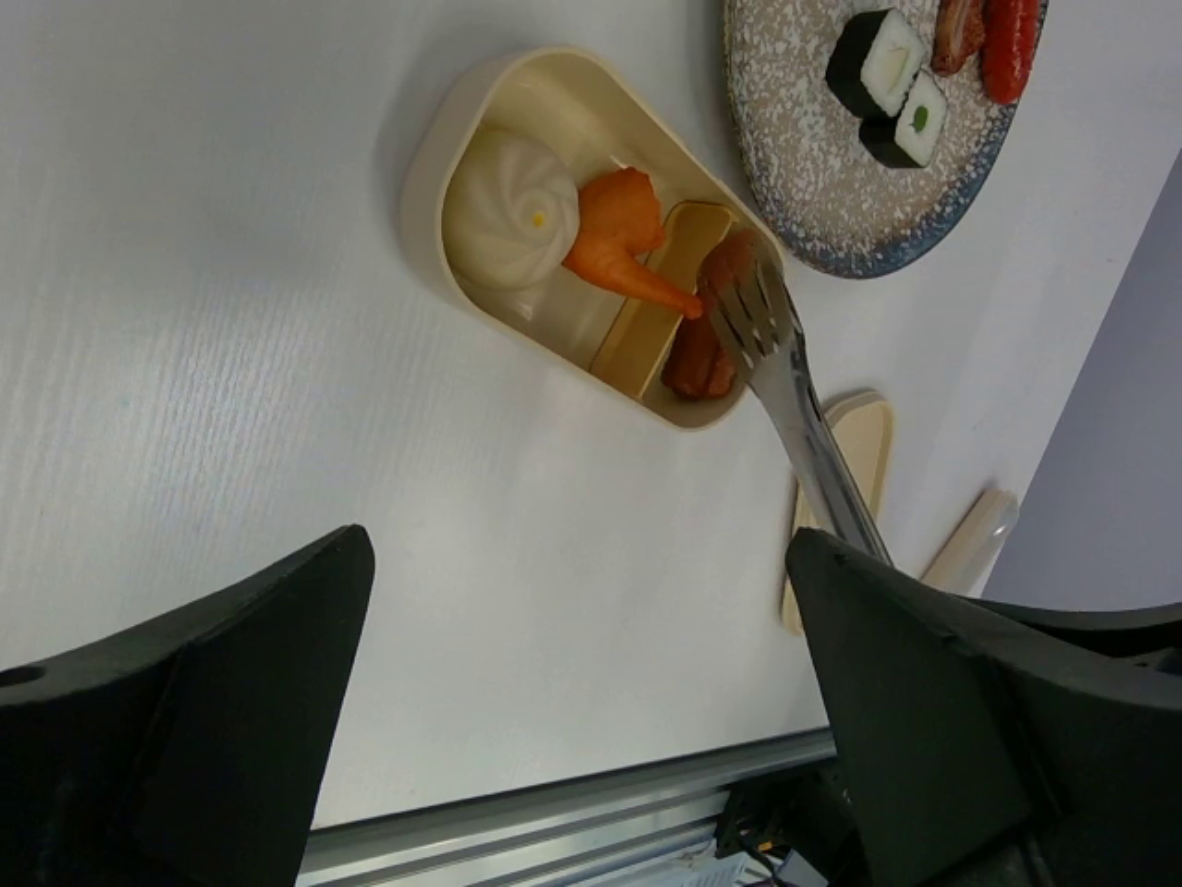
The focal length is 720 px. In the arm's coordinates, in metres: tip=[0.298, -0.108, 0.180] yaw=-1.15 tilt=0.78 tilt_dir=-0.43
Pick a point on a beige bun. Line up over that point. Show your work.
Beige bun: pixel (508, 207)
Going straight down, the gripper lands at: (326, 364)
Offset right in the picture ≈ 0.060 m
Offset up in the picture ≈ 0.058 m
Picture right, in the arm's axes = (cos(yaw), sin(yaw)) = (cos(-1.15), sin(-1.15)) = (0.408, -0.913)
Picture up, in the arm's axes = (-sin(yaw), cos(yaw)) = (0.913, 0.408)
Move = offset right × picture right + offset up × picture up = 0.060 × (0.408, -0.913) + 0.058 × (0.913, 0.408) = (0.077, -0.031) m
New position = tip + move = (0.298, -0.108) + (0.077, -0.031) = (0.375, -0.139) m
Distance to move = √(0.077² + (-0.031)²) = 0.083 m
Lined up before moving (within 0.02 m)? 0.083 ≥ 0.02, so no
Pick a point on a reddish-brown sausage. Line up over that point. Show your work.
Reddish-brown sausage: pixel (706, 353)
Going straight down, the gripper lands at: (326, 364)
Offset right in the picture ≈ 0.176 m
Offset up in the picture ≈ -0.015 m
Picture right, in the arm's axes = (cos(yaw), sin(yaw)) = (cos(-1.15), sin(-1.15)) = (0.408, -0.913)
Picture up, in the arm's axes = (-sin(yaw), cos(yaw)) = (0.913, 0.408)
Move = offset right × picture right + offset up × picture up = 0.176 × (0.408, -0.913) + (-0.015) × (0.913, 0.408) = (0.058, -0.167) m
New position = tip + move = (0.298, -0.108) + (0.058, -0.167) = (0.356, -0.275) m
Distance to move = √(0.058² + (-0.167)²) = 0.177 m
Lined up before moving (within 0.02 m)? 0.177 ≥ 0.02, so no
